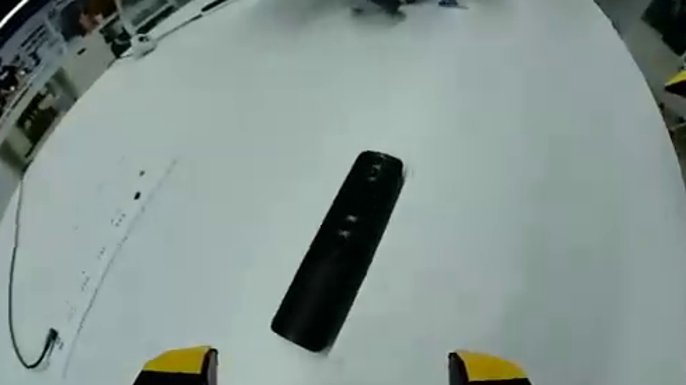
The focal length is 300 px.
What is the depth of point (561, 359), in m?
0.141
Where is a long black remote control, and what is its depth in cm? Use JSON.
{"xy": [314, 309], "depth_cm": 18.2}
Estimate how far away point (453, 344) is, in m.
0.166
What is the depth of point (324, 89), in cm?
31.0
